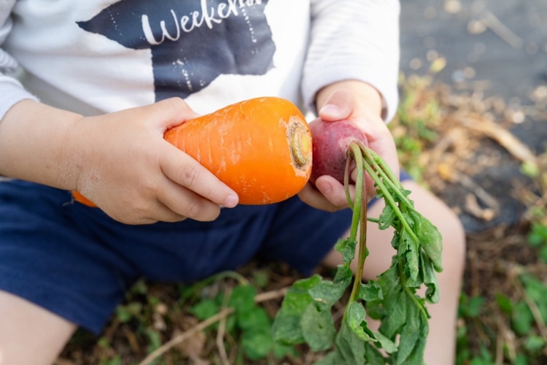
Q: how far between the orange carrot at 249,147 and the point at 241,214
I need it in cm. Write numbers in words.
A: Twelve centimetres.
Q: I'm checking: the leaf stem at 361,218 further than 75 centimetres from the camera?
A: No.
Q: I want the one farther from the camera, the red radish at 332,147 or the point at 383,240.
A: The point at 383,240.
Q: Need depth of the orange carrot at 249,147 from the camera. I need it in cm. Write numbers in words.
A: Forty-six centimetres.
